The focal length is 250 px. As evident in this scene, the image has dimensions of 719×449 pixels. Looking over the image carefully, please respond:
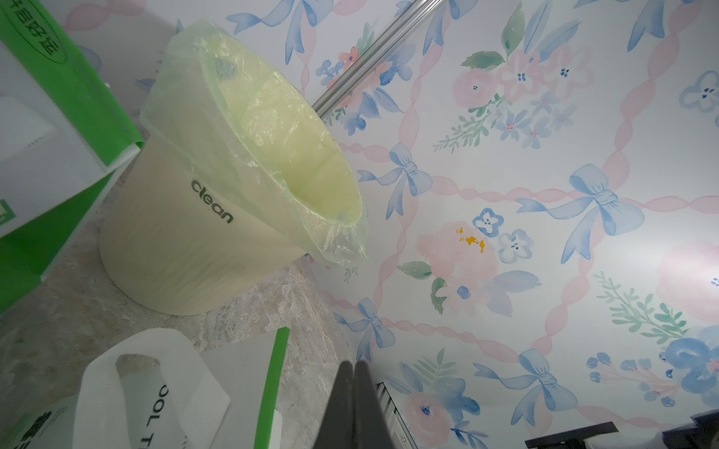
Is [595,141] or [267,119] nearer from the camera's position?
[267,119]

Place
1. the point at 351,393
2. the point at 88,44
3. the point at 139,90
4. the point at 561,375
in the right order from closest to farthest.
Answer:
the point at 351,393, the point at 88,44, the point at 139,90, the point at 561,375

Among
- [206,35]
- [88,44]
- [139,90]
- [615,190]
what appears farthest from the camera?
[615,190]

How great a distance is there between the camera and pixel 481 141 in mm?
587

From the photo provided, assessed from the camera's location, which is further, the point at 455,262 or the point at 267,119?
the point at 455,262

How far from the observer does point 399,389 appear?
70.9cm

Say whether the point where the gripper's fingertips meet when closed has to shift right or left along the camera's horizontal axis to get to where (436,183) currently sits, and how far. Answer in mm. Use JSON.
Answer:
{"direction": "right", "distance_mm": 207}

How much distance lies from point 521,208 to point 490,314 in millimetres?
242

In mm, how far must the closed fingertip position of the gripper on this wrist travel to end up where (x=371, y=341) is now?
691

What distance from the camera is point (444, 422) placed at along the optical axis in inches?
26.19

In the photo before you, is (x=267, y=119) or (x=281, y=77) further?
(x=267, y=119)

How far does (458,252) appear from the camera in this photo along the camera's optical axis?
62.2cm

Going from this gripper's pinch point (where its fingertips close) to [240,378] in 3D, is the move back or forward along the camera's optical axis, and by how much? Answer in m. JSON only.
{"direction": "forward", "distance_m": 0.068}

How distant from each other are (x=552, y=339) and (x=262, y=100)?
73.0 centimetres

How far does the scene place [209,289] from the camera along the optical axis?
0.339 m

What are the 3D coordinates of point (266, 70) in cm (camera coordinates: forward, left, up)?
(36.3, 12.7, 21.5)

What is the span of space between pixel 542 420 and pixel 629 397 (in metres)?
0.170

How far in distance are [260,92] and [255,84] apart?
0.015m

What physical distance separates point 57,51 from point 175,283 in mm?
237

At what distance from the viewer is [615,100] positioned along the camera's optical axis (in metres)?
0.487

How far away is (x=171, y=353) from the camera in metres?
0.188

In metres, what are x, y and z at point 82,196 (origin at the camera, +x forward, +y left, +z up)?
(0.186, 0.201, 0.023)

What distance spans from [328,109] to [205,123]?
0.582 metres

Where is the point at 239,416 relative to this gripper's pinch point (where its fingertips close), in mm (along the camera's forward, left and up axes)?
(50, 66, -51)

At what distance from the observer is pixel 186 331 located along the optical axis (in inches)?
15.25

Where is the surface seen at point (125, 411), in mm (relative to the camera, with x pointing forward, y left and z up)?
(162, 148, -111)

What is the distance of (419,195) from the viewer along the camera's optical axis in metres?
0.655
